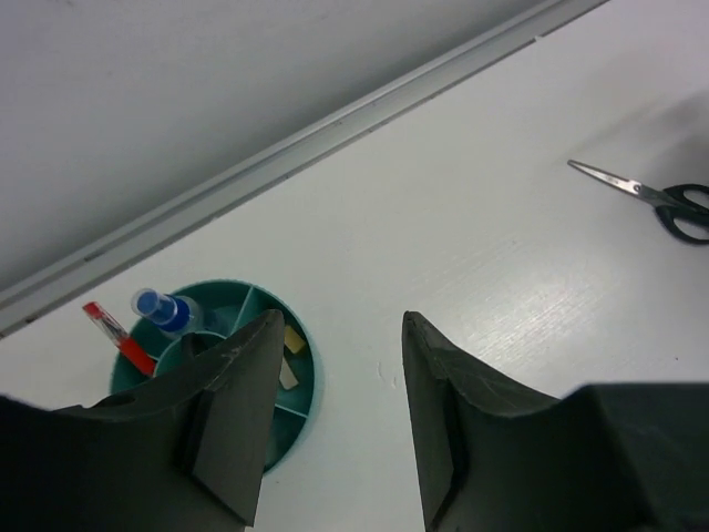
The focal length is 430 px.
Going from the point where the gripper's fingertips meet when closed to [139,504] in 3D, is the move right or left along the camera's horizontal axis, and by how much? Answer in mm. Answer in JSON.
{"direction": "left", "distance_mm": 25}

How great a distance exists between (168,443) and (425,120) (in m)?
0.462

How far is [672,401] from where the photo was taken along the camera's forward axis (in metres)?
0.034

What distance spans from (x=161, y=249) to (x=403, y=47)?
353 millimetres

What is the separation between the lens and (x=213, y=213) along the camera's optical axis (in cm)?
45.9

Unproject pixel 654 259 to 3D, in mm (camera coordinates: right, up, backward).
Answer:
(287, 12, -414)

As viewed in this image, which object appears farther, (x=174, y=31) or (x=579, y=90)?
(x=579, y=90)

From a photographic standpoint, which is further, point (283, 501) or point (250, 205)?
point (250, 205)

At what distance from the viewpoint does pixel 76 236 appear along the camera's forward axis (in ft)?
1.514

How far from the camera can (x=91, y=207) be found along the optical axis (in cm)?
44.2

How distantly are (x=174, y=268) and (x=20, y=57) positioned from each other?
0.203m

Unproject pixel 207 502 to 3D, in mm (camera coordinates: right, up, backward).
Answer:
(-27, -42, -78)

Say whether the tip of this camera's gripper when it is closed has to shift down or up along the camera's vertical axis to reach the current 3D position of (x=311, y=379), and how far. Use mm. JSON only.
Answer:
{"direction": "down", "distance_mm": 72}

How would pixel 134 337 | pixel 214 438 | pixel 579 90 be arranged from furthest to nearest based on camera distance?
pixel 579 90
pixel 134 337
pixel 214 438

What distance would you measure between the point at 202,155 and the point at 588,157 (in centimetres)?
41.1

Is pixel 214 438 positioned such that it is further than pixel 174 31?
No

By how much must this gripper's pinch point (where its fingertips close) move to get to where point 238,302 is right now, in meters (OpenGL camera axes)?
(-0.092, -0.008, -0.207)

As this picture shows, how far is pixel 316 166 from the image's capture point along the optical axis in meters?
0.459

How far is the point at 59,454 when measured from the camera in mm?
45

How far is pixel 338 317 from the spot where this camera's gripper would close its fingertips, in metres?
0.262

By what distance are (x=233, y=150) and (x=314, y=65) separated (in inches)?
5.03

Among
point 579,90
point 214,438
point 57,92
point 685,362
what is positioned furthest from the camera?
point 579,90

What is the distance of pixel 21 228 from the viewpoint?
1.371ft

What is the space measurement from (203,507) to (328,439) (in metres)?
0.319

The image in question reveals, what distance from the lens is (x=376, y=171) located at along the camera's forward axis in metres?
0.454

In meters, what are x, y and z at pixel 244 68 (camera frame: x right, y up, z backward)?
(-0.107, 0.193, -0.407)

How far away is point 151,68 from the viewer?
357 mm
